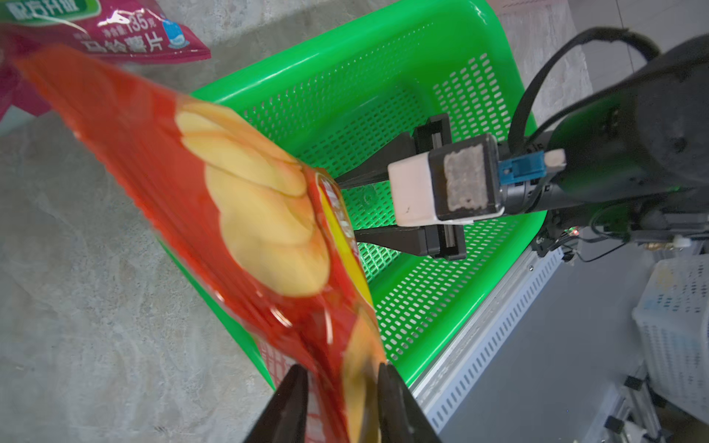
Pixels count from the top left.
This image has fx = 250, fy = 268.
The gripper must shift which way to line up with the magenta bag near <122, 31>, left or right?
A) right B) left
B
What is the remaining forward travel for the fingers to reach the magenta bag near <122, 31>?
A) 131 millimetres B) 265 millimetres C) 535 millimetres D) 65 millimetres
A
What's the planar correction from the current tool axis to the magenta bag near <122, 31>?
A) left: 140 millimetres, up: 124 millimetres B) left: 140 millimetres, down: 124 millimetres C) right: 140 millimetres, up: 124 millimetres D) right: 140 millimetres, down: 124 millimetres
A
